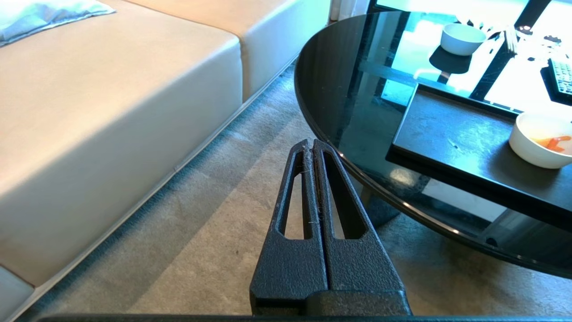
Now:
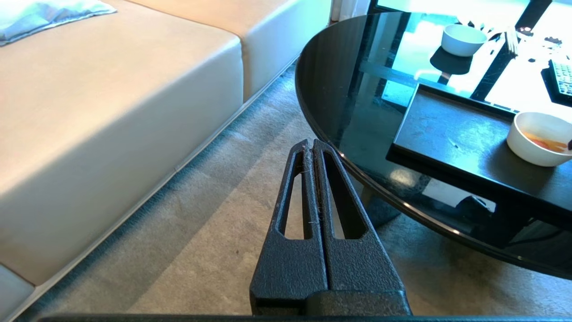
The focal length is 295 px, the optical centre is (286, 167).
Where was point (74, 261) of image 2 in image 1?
[74, 262]
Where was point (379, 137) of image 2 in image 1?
[379, 136]
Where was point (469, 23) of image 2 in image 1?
[468, 22]
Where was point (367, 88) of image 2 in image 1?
[366, 87]
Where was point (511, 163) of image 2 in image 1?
[513, 163]
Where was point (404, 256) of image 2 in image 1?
[404, 255]
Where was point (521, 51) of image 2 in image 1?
[521, 50]
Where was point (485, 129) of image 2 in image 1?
[485, 129]
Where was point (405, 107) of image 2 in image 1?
[404, 106]
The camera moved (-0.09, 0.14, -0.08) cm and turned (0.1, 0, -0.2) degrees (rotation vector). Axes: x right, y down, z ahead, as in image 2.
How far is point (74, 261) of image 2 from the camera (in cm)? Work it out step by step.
Match in image 1: (74, 262)
Lens distortion: small
With the camera's turn undone = (74, 262) rotated by (-0.1, 0, 0.2) degrees = (74, 262)
Disparity in y = 262 - 261 = 1 px, too small to triangulate
Depth: about 68.9 cm
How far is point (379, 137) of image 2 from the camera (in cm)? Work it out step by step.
Match in image 1: (379, 136)
Lens distortion: small
With the camera's turn undone = (379, 136) rotated by (-0.1, 0, 0.2) degrees = (379, 137)
Disparity in x = 379 - 379 = 0 px, too small to triangulate
Depth: about 58.0 cm
